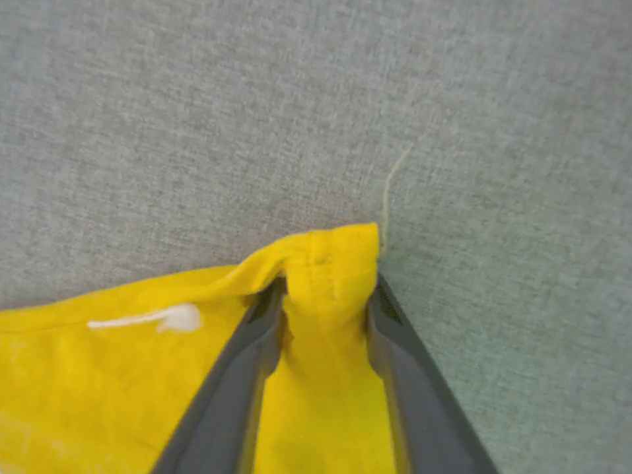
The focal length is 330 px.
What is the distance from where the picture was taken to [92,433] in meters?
0.109

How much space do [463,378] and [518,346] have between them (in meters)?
0.019

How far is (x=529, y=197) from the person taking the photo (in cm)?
8.7

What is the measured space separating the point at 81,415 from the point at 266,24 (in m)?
0.136

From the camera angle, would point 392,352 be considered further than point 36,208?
No

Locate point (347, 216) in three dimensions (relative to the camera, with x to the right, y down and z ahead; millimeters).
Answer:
(9, -6, 92)

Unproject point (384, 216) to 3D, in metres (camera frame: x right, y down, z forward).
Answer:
(0.019, -0.006, 0.091)

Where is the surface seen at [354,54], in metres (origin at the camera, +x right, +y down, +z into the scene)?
(0.010, -0.048, 0.085)

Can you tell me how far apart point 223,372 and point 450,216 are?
0.070 m

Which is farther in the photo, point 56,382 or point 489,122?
point 56,382

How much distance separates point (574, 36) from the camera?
0.081m

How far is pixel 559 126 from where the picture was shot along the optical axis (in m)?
0.084

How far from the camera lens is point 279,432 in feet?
0.359

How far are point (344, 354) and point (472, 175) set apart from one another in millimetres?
64

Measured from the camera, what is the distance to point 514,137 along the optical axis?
0.085 metres

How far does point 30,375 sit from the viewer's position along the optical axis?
10.9cm

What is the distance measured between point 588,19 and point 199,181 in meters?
0.114

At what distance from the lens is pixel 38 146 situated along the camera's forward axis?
0.097 m

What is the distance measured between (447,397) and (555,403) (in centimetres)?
6.3

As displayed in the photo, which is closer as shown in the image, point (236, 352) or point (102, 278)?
point (236, 352)

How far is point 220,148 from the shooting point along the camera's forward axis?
9.2 centimetres
